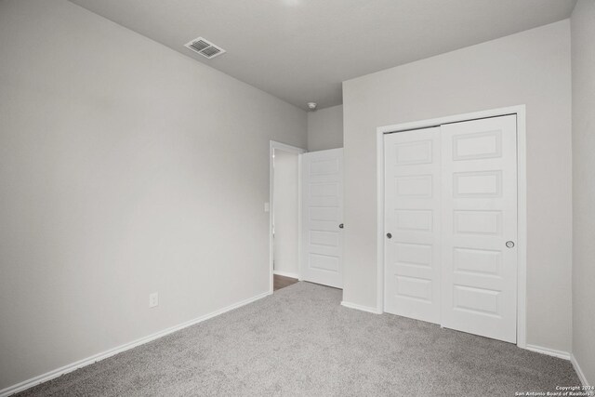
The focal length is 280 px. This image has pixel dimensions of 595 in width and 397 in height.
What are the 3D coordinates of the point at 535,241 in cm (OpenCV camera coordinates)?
(206, 37, 242)

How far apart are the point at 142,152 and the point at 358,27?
223cm

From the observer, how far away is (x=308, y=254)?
14.9 ft

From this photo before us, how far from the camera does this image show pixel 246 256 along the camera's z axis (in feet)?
11.9

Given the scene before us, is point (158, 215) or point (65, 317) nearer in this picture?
point (65, 317)

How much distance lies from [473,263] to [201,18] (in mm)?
3310

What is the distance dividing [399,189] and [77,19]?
329 cm

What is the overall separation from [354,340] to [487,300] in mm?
1316

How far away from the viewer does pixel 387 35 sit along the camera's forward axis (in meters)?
2.56

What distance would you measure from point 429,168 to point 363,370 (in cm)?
203

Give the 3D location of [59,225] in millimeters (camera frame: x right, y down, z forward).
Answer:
(-1759, 200, 2072)

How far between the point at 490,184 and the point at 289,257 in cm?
324

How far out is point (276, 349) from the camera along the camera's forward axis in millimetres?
2412

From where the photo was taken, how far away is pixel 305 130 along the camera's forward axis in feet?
15.5

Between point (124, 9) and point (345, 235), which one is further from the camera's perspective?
point (345, 235)

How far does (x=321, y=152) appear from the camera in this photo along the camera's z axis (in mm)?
4363

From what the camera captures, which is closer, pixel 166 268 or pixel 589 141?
pixel 589 141

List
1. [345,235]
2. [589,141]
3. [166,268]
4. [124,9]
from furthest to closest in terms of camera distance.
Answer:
1. [345,235]
2. [166,268]
3. [124,9]
4. [589,141]

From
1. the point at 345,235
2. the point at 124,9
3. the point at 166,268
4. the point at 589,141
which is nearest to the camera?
the point at 589,141

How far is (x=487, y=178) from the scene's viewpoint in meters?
2.63

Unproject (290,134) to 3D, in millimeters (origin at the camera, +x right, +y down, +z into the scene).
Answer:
(-109, -1007, 4391)

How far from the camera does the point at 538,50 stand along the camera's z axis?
2418 mm

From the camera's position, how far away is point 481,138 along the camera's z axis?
2.67 m
